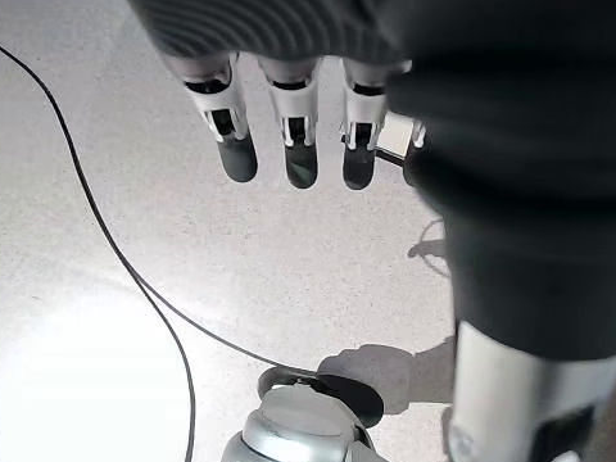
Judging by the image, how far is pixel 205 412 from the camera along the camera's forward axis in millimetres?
566

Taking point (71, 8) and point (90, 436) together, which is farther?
point (71, 8)

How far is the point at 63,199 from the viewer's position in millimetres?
665

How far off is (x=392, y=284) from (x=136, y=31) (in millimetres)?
614

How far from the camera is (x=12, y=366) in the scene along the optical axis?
58.8 centimetres

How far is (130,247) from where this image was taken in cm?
64.4

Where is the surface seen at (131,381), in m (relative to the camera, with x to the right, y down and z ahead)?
(-0.266, 0.228, 0.579)

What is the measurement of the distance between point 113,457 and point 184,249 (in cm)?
32.5

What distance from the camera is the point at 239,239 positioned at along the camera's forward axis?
647mm

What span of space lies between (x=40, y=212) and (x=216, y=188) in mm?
279

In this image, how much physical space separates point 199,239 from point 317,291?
0.686 feet

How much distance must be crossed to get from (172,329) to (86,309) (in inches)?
5.28

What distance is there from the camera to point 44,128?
70.2 cm

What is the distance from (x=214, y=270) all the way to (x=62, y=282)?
0.234 metres

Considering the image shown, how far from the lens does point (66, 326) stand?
23.83 inches

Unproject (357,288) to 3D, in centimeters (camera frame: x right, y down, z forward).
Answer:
(8.1, 9.3, 63.0)

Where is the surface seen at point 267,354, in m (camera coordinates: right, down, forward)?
(-0.064, 0.194, 0.594)

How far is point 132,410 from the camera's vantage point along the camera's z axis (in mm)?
567

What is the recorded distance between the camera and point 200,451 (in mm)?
550
